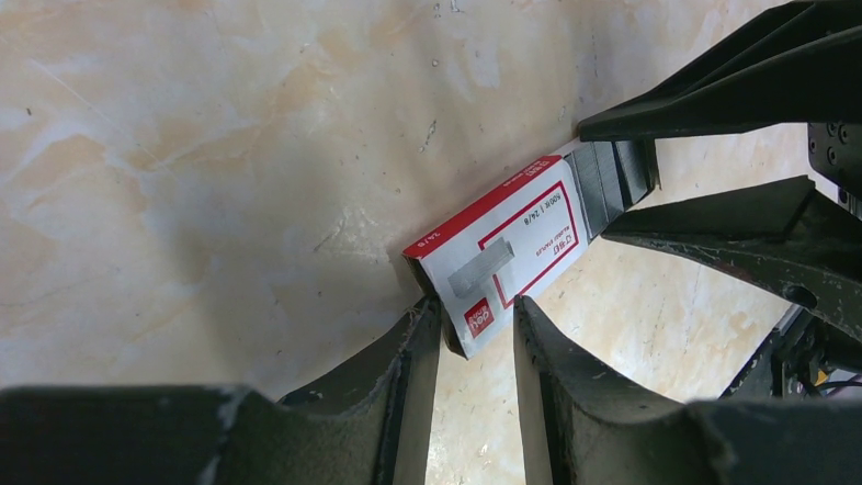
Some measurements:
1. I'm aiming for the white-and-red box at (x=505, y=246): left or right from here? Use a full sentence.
For alignment with the white-and-red box at (x=505, y=246), the direction of travel is right.
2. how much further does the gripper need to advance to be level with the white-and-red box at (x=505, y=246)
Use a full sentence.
Only counting the approach direction, the white-and-red box at (x=505, y=246) is forward of the fingertip plane by 1.8 centimetres.
